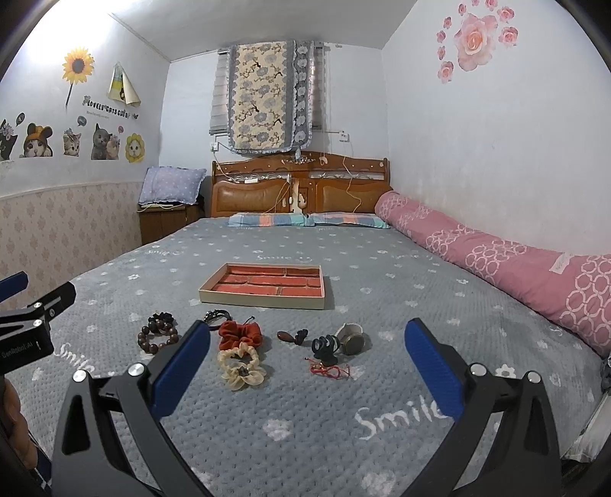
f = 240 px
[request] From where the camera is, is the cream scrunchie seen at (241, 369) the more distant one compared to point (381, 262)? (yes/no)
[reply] No
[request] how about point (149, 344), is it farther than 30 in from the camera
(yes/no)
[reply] No
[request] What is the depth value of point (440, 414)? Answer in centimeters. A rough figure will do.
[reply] 23 cm from the camera.
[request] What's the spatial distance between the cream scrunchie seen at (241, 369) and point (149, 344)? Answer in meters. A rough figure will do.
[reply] About 0.21 m apart.
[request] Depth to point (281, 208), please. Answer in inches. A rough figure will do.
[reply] Around 85 in.
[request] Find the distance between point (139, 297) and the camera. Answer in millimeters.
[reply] 553 mm from the camera.
